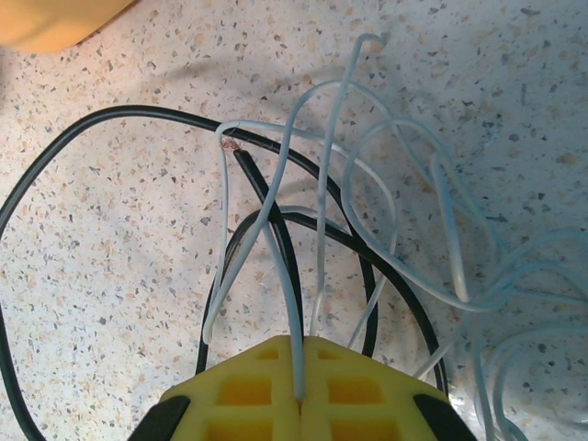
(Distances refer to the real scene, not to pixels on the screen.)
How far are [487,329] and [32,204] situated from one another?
0.20 metres

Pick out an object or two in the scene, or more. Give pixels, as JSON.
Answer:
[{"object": "whitish cable", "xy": [293, 310]}]

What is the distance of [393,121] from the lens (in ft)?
0.36

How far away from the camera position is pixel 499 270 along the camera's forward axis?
0.10m

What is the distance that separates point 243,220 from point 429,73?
76mm

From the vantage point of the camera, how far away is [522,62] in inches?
3.81

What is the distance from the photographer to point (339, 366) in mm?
74

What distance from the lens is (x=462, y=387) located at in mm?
107

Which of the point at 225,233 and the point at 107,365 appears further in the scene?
the point at 107,365

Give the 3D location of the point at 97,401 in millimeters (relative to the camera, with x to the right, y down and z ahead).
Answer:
(-89, 80, 161)

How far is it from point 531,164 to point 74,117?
0.572ft

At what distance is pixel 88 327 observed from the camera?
16.0 centimetres

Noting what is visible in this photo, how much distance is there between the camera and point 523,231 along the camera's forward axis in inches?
3.90

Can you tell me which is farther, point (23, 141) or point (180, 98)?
point (23, 141)

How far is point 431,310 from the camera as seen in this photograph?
0.11 metres

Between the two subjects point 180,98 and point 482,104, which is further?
point 180,98

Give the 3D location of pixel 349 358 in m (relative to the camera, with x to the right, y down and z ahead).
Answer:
(0.012, 0.029, 0.077)

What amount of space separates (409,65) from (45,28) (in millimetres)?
128
